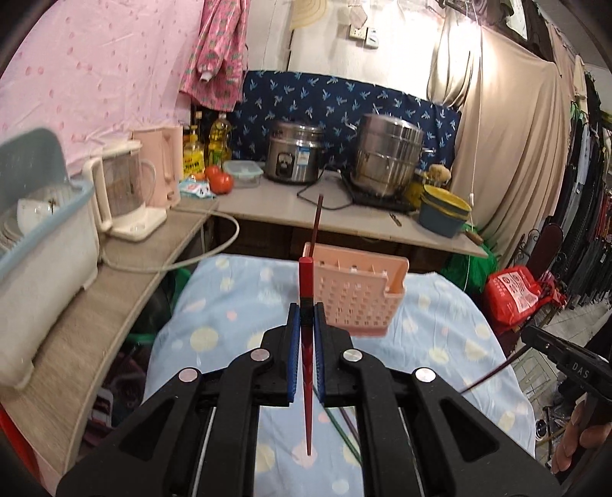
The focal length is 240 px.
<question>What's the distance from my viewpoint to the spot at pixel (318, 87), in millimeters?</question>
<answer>About 969 millimeters from the camera.</answer>
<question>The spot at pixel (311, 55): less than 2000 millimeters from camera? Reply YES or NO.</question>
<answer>YES</answer>
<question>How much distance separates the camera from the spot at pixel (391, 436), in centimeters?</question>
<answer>About 4.0 centimeters.</answer>
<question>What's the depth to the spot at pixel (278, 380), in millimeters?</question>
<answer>Its depth is about 68 millimeters.</answer>
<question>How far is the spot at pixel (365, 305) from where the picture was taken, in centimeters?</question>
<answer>Maybe 38.6 centimeters.</answer>
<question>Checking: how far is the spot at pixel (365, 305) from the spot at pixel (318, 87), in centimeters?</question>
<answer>They're about 106.8 centimeters apart.</answer>
